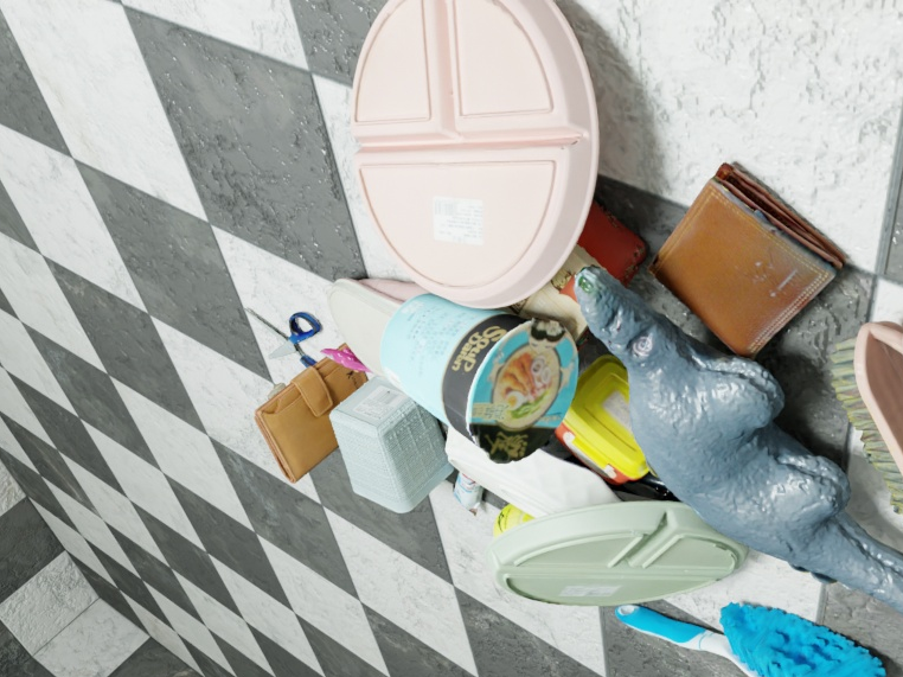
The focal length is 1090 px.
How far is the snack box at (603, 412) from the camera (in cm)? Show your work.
Endpoints: (594, 360), (624, 483)
True size ≈ 10.3 cm
Size in the image = √((624 - 594)² + (483 - 360)²) = 127 px
Depth = focal length · true size / size in the image = 1090 · 10.3 / 127 = 88.4 cm
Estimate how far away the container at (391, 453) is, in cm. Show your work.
Endpoints: (343, 400), (430, 492)
True size ≈ 13.6 cm
Size in the image = √((430 - 343)² + (492 - 400)²) = 127 px
Depth = focal length · true size / size in the image = 1090 · 13.6 / 127 = 116.7 cm
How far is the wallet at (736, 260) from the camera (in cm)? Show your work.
Endpoints: (687, 210), (804, 309)
True size ≈ 10.2 cm
Size in the image = √((804 - 687)² + (309 - 210)²) = 153 px
Depth = focal length · true size / size in the image = 1090 · 10.2 / 153 = 72.7 cm
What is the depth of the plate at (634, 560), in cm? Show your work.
Endpoints: (496, 580), (748, 550)
True size ≈ 21.6 cm
Size in the image = √((748 - 496)² + (580 - 550)²) = 254 px
Depth = focal length · true size / size in the image = 1090 · 21.6 / 254 = 92.7 cm
